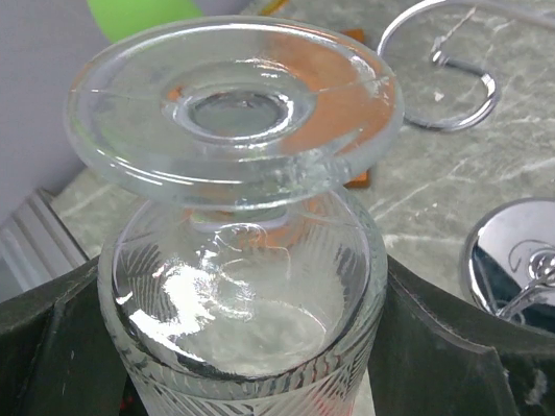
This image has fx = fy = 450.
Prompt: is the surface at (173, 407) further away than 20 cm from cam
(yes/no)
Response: no

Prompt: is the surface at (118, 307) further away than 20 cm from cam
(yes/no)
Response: no

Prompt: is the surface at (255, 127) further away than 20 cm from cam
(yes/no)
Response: no

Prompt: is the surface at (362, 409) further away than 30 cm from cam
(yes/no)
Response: yes

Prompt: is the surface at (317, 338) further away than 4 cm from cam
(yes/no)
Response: yes

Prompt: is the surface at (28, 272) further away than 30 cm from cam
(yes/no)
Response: yes

